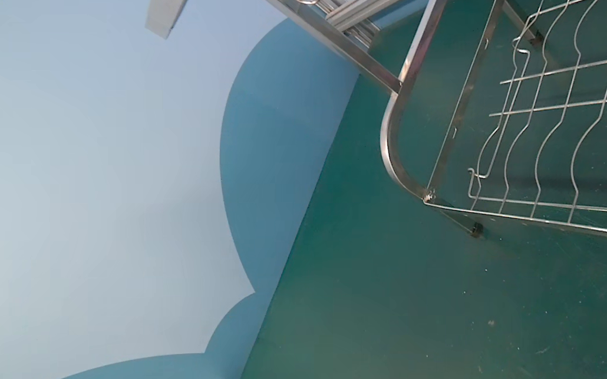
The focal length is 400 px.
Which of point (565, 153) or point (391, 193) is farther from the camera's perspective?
point (391, 193)

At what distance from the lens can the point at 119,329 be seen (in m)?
0.74

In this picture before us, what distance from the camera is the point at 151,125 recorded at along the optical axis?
2.450 ft

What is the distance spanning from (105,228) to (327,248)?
343 millimetres

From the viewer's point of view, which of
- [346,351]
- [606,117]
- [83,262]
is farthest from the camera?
[83,262]

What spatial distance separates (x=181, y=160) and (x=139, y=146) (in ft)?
0.20

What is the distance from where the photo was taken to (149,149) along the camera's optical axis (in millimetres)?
745

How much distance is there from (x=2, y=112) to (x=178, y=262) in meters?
0.30

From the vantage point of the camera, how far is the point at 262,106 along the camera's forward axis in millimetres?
811

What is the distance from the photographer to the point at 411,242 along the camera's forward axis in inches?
19.08

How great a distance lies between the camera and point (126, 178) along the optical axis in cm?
73.5

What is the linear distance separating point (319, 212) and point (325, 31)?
1.506 ft

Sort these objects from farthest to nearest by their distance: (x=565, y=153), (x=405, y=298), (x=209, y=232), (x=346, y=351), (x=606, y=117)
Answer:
(x=209, y=232) > (x=346, y=351) > (x=405, y=298) > (x=565, y=153) > (x=606, y=117)

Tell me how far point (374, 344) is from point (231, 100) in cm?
50.1

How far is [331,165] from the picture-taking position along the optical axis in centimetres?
77.8

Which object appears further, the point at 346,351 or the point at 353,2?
the point at 353,2

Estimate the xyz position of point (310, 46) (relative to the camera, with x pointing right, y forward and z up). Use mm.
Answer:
(24, 845, 272)

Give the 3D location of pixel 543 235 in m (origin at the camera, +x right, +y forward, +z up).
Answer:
(0.219, 0.321, -0.039)

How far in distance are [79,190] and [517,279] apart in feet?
2.12

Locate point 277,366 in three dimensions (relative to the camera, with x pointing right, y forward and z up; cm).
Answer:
(-3.4, 66.3, -26.8)

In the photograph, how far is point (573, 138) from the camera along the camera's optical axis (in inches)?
12.92

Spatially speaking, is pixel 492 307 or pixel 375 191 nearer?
pixel 492 307

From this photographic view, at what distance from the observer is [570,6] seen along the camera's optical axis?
392 millimetres
